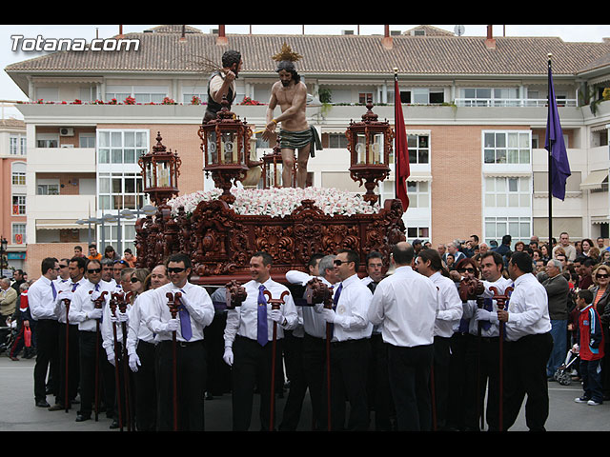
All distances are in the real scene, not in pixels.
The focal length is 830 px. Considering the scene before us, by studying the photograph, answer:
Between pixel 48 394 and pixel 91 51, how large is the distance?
3485 centimetres

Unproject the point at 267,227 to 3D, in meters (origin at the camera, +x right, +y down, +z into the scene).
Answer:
(-0.49, -0.02, 10.88)

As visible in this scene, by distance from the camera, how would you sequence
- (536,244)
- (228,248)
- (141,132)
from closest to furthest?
(228,248) → (536,244) → (141,132)

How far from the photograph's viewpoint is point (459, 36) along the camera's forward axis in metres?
48.7

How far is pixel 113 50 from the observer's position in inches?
1777

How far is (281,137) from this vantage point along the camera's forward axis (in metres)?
12.6

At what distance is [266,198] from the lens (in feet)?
36.5

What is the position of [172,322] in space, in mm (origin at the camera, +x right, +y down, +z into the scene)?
(-1283, 912, 8070)

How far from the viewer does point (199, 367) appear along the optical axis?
8.30 m

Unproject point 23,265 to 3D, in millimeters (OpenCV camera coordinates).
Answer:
(-21525, 2804, 63469)

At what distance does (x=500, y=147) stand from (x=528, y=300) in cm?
3666

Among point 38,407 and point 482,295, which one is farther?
point 38,407

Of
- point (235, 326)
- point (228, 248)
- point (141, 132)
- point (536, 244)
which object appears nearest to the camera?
point (235, 326)

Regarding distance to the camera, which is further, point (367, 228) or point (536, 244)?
point (536, 244)

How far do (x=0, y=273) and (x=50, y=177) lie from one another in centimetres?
1350

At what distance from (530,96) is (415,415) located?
41.9 metres

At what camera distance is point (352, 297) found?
8359 mm

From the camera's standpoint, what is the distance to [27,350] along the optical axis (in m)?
18.8

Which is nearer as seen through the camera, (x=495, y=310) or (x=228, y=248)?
(x=495, y=310)

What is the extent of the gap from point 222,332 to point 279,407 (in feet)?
4.51

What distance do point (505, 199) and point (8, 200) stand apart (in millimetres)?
42248

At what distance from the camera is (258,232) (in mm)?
10836

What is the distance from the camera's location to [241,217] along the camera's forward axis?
35.1 feet
